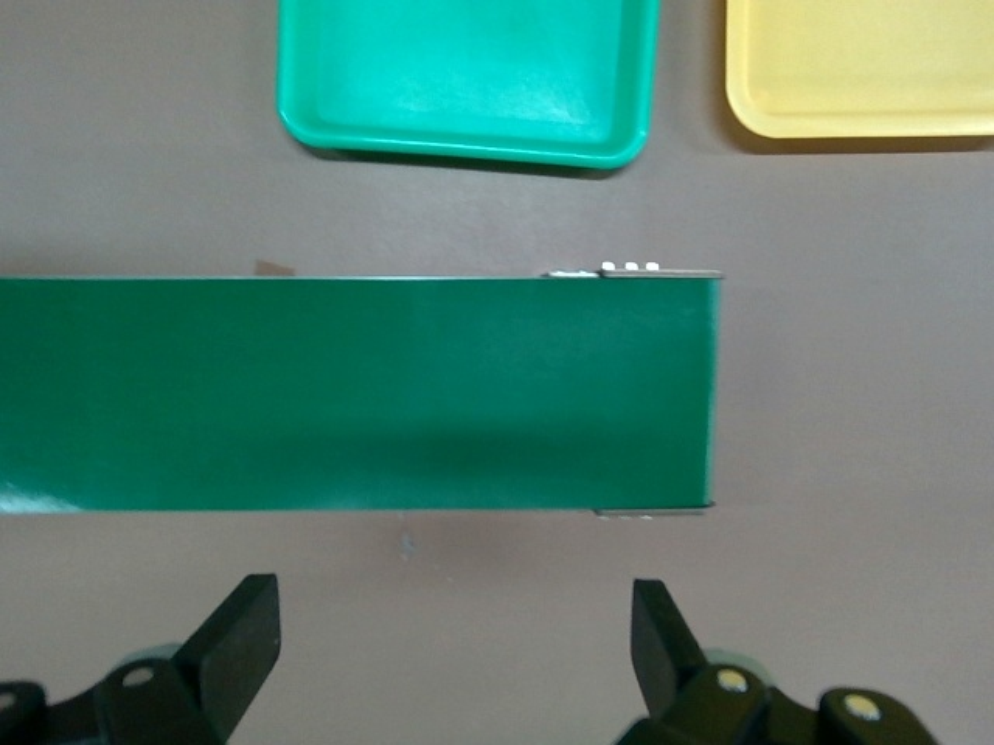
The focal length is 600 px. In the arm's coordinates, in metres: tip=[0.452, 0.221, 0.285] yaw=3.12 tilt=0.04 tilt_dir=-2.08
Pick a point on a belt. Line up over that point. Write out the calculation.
Belt: at (357, 390)
Where the gripper would land: (474, 439)
Gap right in the picture ≈ -0.074 m
Gap up in the picture ≈ 0.033 m
Picture right, in the arm's axes = (cos(yaw), sin(yaw)) = (cos(3.12), sin(3.12)) = (-1.000, 0.022)
Picture up, in the arm's axes = (-sin(yaw), cos(yaw)) = (-0.022, -1.000)
Move = gap right × picture right + gap up × picture up = -0.074 × (-1.000, 0.022) + 0.033 × (-0.022, -1.000) = (0.073, -0.035) m
New position = tip + move = (0.452, 0.221) + (0.073, -0.035) = (0.525, 0.186) m
Length of the move = √(0.073² + (-0.035)²) = 0.081 m
Lined up to begin with (within 0.02 m)? 0.081 ≥ 0.02, so no
